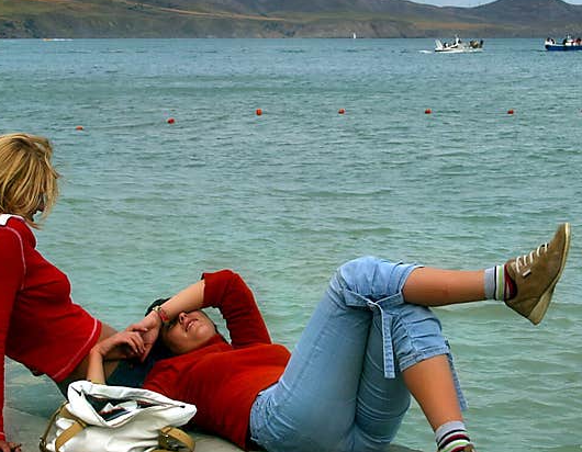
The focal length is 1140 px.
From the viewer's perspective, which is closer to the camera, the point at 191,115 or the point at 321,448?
the point at 321,448

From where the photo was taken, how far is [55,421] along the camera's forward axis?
4360 mm

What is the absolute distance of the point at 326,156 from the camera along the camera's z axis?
23492 mm

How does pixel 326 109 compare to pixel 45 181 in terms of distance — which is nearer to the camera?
pixel 45 181

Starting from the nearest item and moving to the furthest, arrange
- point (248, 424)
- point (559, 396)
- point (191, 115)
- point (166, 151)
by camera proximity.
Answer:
1. point (248, 424)
2. point (559, 396)
3. point (166, 151)
4. point (191, 115)

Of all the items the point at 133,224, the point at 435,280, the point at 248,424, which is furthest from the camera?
the point at 133,224

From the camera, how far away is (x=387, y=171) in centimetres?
2049

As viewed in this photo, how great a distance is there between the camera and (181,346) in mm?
4816

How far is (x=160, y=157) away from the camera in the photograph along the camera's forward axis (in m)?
23.1

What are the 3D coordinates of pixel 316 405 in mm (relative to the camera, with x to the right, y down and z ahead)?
(94, 655, 4168)

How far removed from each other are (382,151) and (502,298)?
20.7m

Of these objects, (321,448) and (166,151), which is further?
(166,151)

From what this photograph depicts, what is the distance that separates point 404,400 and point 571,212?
1179 centimetres

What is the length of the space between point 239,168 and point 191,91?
33078 mm

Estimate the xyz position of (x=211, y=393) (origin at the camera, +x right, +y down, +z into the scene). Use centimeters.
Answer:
(-32, 68, 466)

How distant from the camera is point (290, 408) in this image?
13.8 ft

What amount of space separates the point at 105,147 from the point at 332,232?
13.0 metres

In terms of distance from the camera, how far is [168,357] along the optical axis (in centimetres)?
487

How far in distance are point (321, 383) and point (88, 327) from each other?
108cm

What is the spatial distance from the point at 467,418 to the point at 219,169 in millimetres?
14669

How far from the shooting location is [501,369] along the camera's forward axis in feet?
24.7

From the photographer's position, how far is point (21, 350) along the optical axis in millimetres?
4557

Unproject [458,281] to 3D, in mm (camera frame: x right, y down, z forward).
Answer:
(559, 185, 3805)
